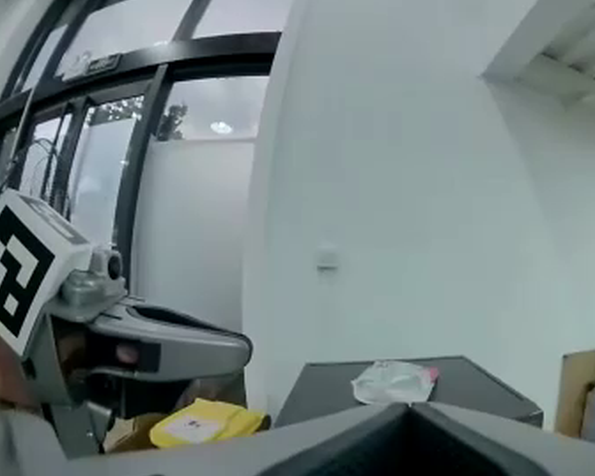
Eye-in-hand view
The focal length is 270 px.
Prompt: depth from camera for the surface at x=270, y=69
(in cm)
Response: 184.8 centimetres

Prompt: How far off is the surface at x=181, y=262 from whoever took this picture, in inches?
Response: 67.2 inches

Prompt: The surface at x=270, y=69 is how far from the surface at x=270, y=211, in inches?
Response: 46.1 inches

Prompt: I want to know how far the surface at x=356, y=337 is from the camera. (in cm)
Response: 115.8 centimetres

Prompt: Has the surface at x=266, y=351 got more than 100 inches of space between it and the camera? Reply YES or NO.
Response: NO

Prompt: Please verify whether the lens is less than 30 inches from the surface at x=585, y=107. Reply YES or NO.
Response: NO

